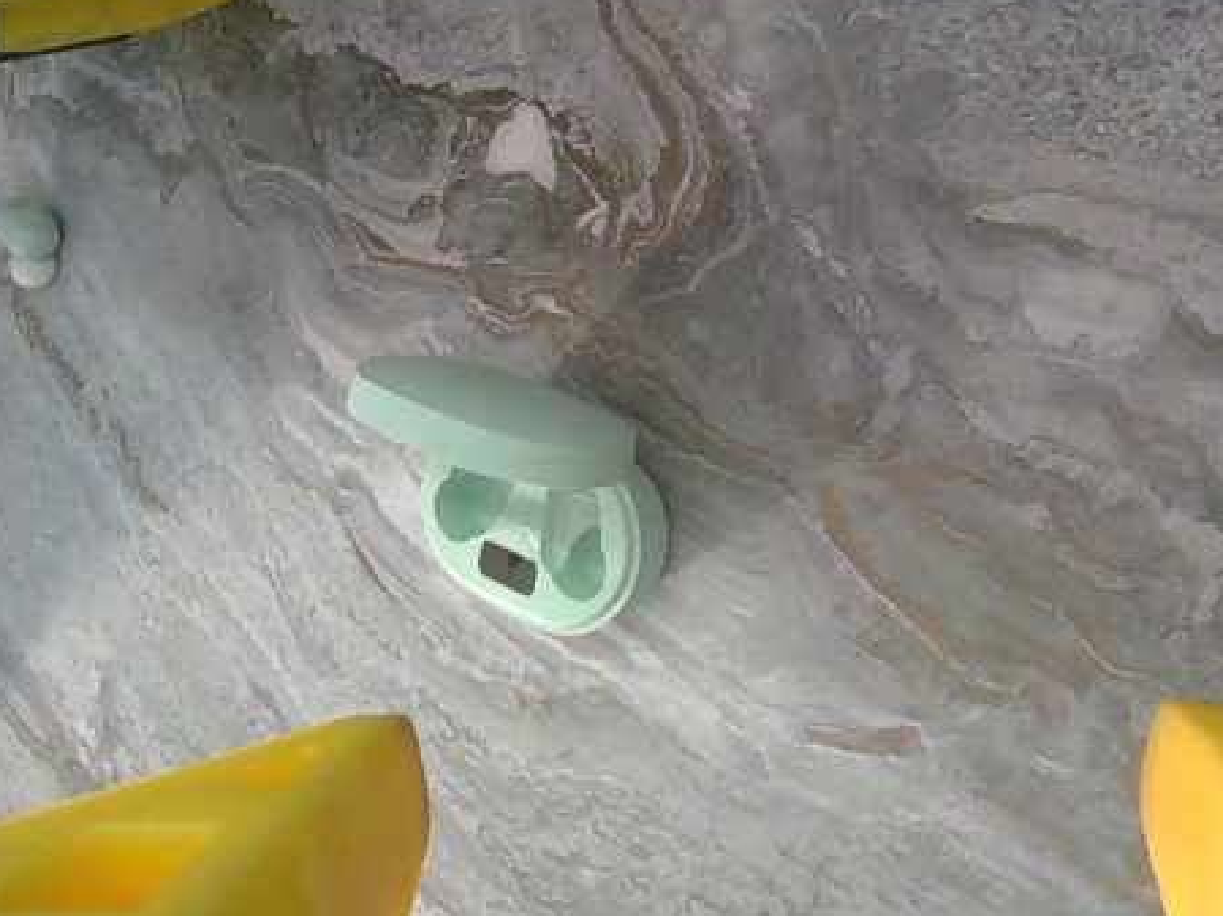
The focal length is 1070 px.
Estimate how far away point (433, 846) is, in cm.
25.8
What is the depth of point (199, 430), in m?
0.299
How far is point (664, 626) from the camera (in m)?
0.227
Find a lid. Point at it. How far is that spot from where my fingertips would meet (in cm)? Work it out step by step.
Where the fingertips would meet: at (784, 759), depth ≈ 9.3 cm
Lid: at (501, 425), depth ≈ 18.6 cm
Ahead = object depth - fingertip depth = 18.6 - 9.3 = 9.3 cm
Right of the fingertips ≈ -4.9 cm
Down from the fingertips ≈ -2.4 cm
Distance = √(ahead² + right² + down²) = √(9.3² + (-4.9)² + (-2.4)²) = 10.8 cm
